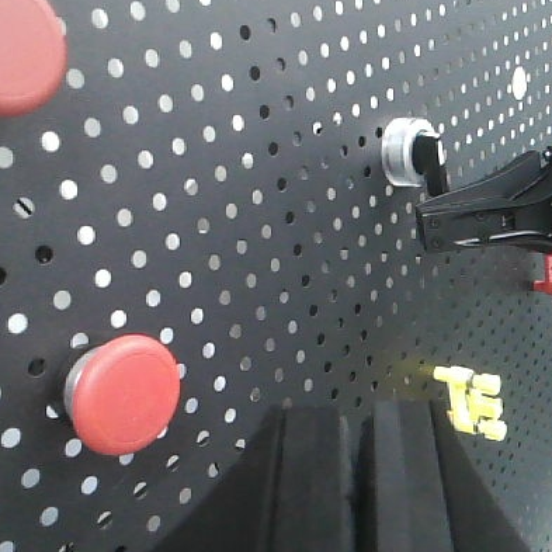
To give the smaller red button at 122,392 more sideways clearance from the switch, which way should the smaller red button at 122,392 be slid in the image, right or left?
left
Were this image turned on its side counterclockwise, would the switch be shown above or below the smaller red button at 122,392?
above
If a robot cleared objects in order of distance from the camera, nearest first, would the switch be cleared before the smaller red button at 122,392?
no
Were the photo printed and hung upside down on a wall, which of the smaller red button at 122,392 or the switch would be seen nearer the ceiling?
the smaller red button
Suppose the smaller red button at 122,392 and the switch were aligned directly in front of the lens, one behind the other. Which would be hidden, the smaller red button at 122,392 or the switch?
the switch
